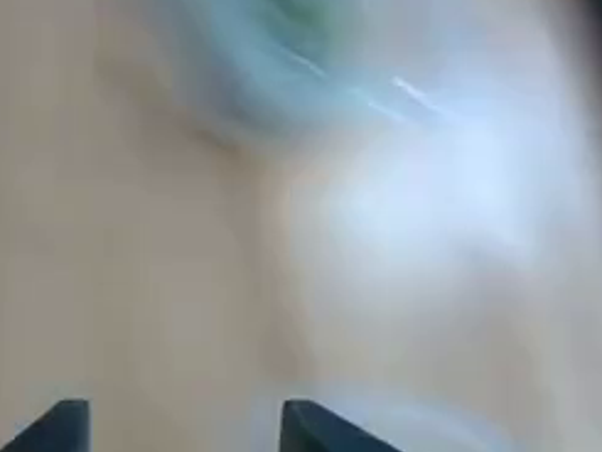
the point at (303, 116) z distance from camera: 11.4 in
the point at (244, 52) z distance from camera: 11.0 in
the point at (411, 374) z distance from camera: 10.5 in
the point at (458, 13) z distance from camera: 15.2 in
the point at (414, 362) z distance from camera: 10.6 in
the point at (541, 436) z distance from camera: 11.5 in
